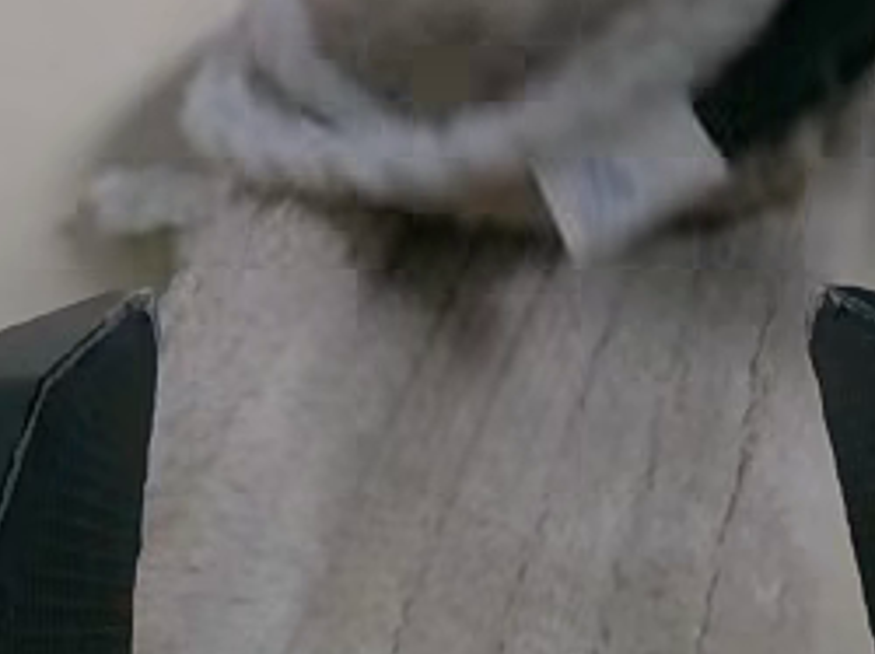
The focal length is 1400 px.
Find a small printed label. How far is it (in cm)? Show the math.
Pixel: (656, 169)
Opposite edges: (554, 221), (716, 147)
Size in pixels = √((716 - 554)² + (221 - 147)²) = 178 px
Physical size ≈ 2.6 cm
Distance from the camera = focal length × physical size / size in pixels = 1400 × 2.6 / 178 = 20.4 cm
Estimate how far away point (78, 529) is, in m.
0.082
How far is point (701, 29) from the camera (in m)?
0.202
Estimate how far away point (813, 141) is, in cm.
24.4
